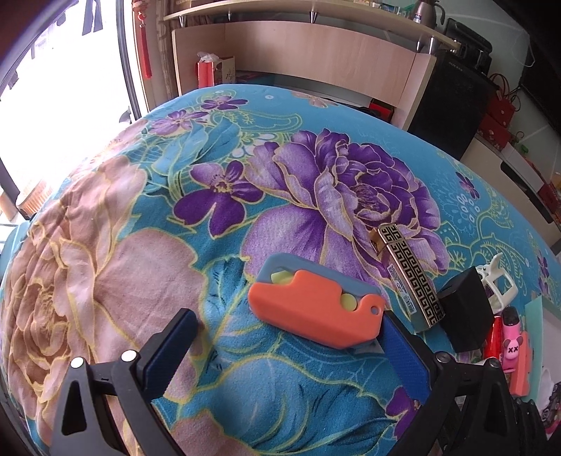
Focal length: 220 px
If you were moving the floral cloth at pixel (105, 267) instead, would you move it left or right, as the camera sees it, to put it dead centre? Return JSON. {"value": "right"}
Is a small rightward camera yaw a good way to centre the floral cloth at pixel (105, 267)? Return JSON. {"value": "no"}
